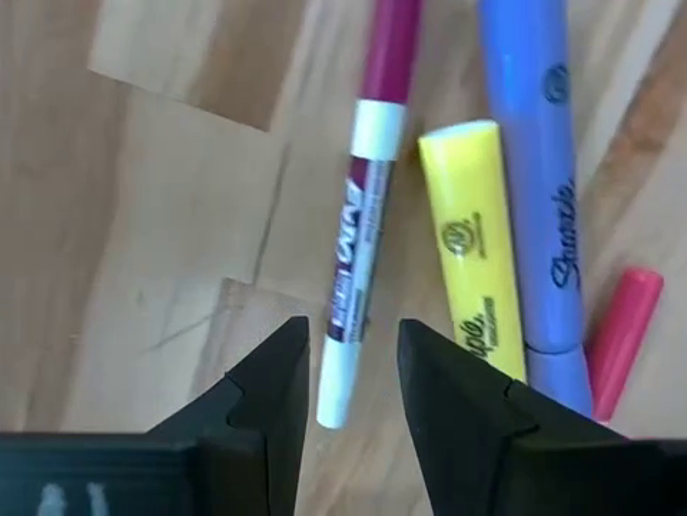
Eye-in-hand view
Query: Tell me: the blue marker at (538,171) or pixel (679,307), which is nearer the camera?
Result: The blue marker at (538,171)
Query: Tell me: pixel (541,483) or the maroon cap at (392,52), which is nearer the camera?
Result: Pixel (541,483)
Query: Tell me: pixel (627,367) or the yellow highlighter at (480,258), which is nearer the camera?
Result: The yellow highlighter at (480,258)
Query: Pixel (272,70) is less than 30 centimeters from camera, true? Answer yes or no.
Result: Yes
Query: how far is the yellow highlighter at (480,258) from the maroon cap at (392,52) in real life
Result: 52 millimeters
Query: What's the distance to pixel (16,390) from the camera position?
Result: 125 millimeters
